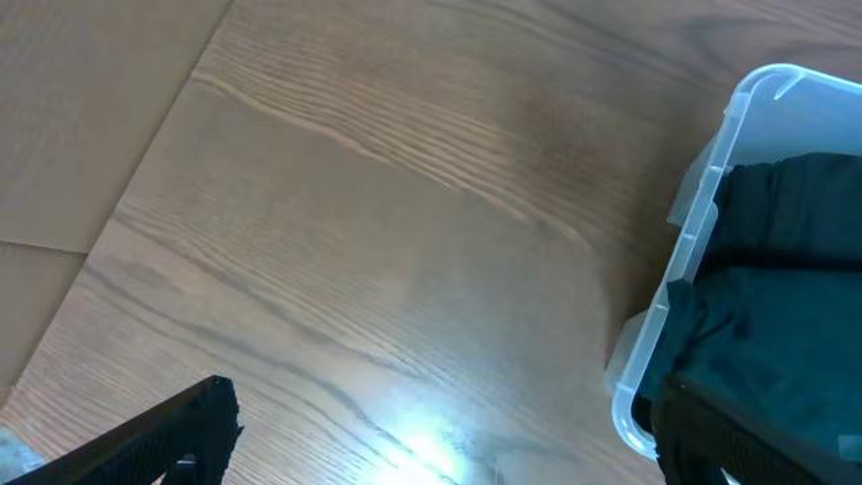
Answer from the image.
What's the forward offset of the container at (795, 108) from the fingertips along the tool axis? 26.3cm
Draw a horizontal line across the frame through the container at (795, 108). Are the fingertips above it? no
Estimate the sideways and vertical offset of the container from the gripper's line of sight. right 26.9cm / up 2.1cm
